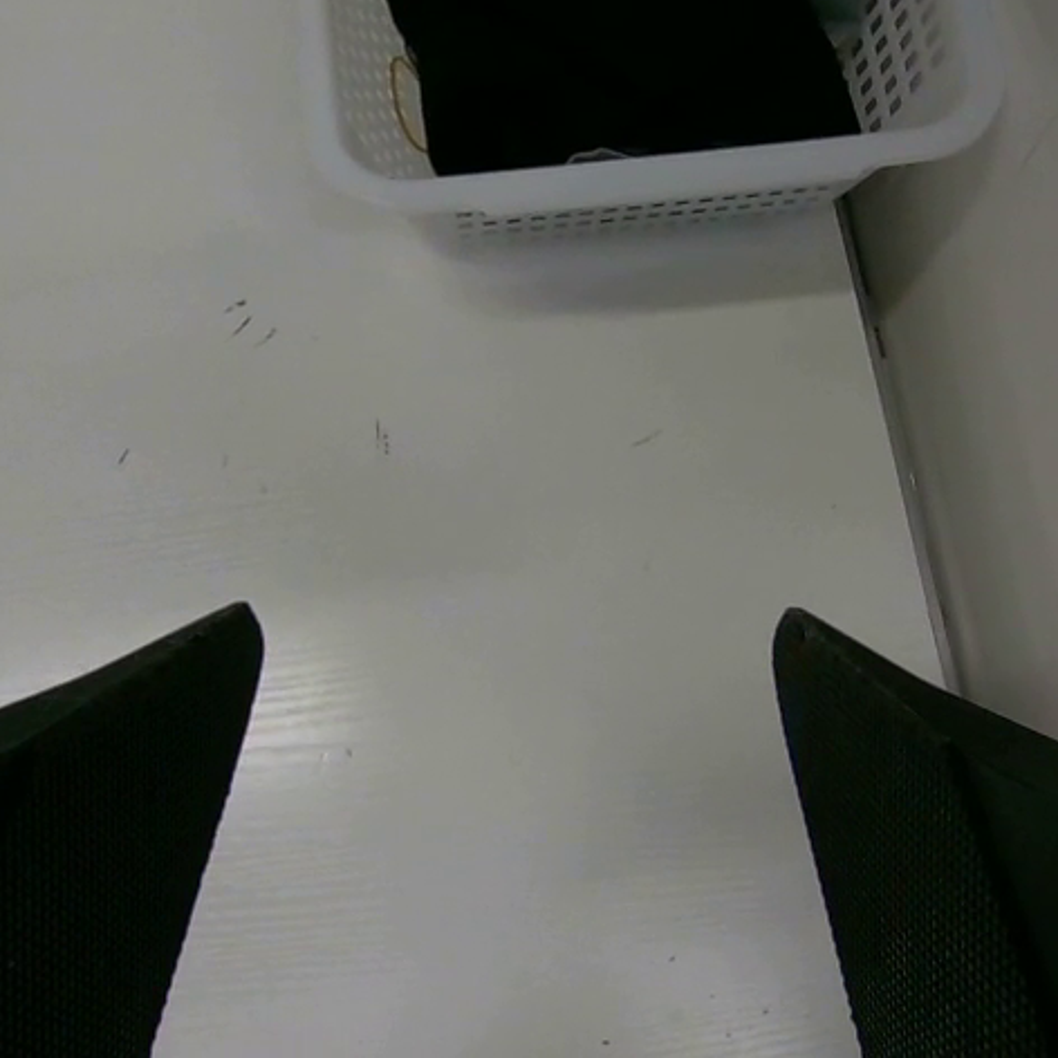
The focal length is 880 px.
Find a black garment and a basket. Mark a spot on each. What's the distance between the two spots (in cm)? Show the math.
Black garment: pixel (541, 72), depth: about 38.4 cm
Basket: pixel (924, 70), depth: about 36.0 cm
Gap across the image: about 15.9 cm
Depth gap = 38.4 - 36.0 = 2.4 cm
Total distance = sqrt(gap across the image^2 + depth gap^2) = sqrt(15.9^2 + 2.4^2) = 16.1 cm
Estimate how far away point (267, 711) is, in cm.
37.3
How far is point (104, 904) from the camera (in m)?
0.098
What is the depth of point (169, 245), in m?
0.424
